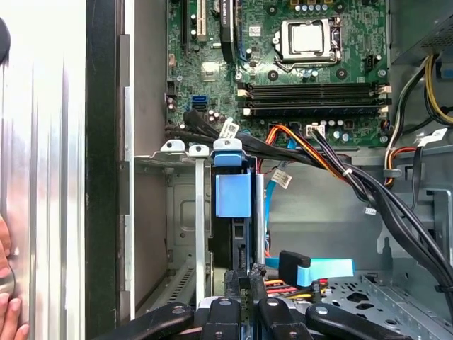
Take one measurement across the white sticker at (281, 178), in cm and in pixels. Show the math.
Actual size ≈ 1.7 cm
Edge pixels: (273, 174), (289, 182)
Size in pixels = √((289 - 273)² + (182 - 174)²) = 18 px
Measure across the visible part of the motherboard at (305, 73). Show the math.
Actual size ≈ 24.4 cm
Edge pixels: (168, 73), (387, 73)
Size in pixels = 387 - 168 = 219 px
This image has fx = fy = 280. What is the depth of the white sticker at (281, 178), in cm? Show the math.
Distance = focal length · actual size / size in pixels = 280 · 1.7 / 18 = 26.4 cm
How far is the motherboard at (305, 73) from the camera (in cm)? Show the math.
Distance = focal length · actual size / size in pixels = 280 · 24.4 / 219 = 31.2 cm
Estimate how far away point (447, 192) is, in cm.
21.7
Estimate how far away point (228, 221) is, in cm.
17.6
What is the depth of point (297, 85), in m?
0.304
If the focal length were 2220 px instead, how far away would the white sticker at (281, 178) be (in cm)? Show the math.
Distance = focal length · actual size / size in pixels = 2220 · 1.7 / 18 = 209.7 cm
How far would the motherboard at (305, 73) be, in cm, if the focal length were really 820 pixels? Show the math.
Distance = focal length · actual size / size in pixels = 820 · 24.4 / 219 = 91.4 cm
